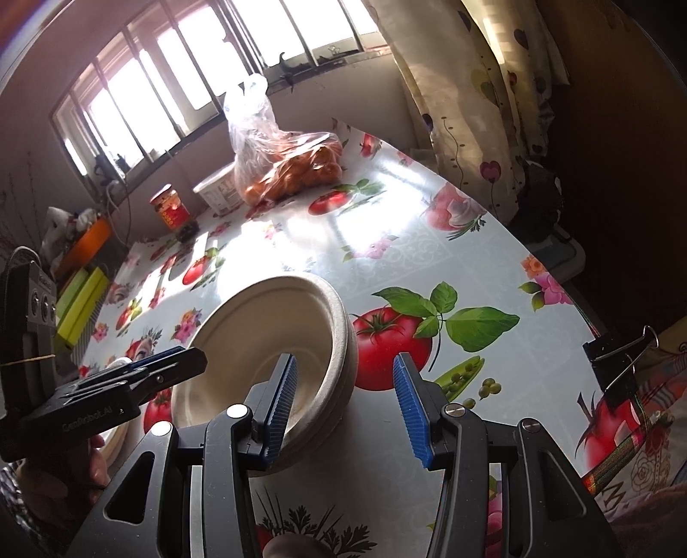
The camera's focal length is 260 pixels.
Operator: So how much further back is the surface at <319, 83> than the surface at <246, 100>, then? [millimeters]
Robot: around 225 millimetres
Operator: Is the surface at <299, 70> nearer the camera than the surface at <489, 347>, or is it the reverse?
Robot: the surface at <489, 347>
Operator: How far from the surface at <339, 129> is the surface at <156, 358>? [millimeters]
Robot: around 597 millimetres
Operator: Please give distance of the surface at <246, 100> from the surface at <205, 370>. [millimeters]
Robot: around 383 millimetres
